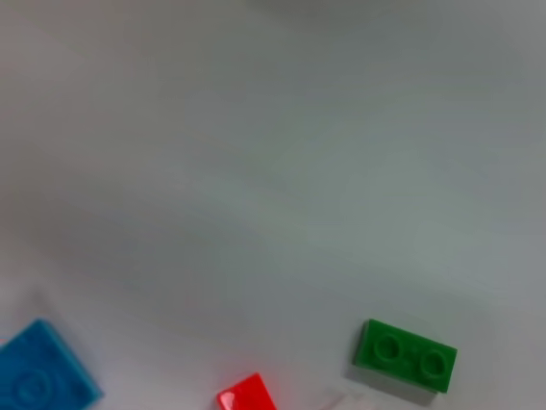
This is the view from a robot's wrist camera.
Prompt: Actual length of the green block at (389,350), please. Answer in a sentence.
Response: Physically, the green block at (389,350) is about 31 millimeters in length.

